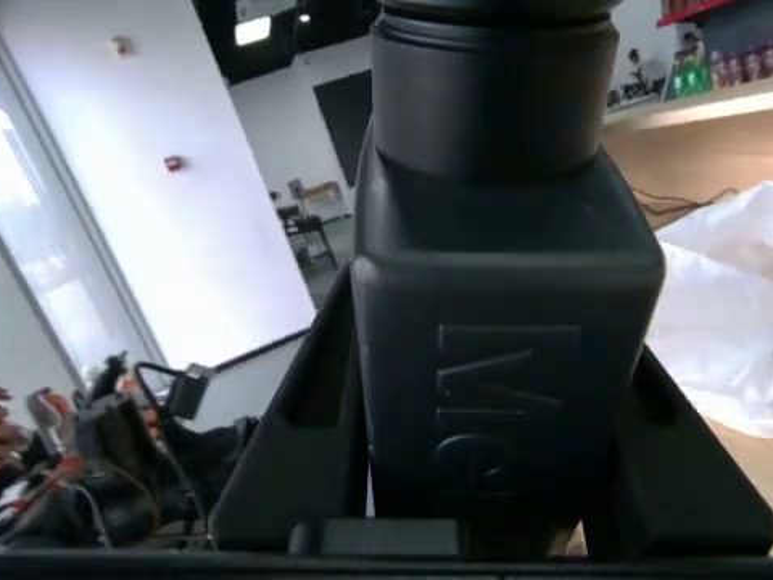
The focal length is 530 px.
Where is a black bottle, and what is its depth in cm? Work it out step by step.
Position in the image: (508, 268)
Endpoints: (353, 265), (662, 265)
Apparent span = 662 − 353 = 309 px
True span ≈ 3.5 cm
Distance from the camera = focal length × true span / apparent span = 530 × 3.5 / 309 = 6.0 cm
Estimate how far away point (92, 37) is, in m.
2.70
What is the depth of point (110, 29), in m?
2.72
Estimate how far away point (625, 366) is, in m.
0.07
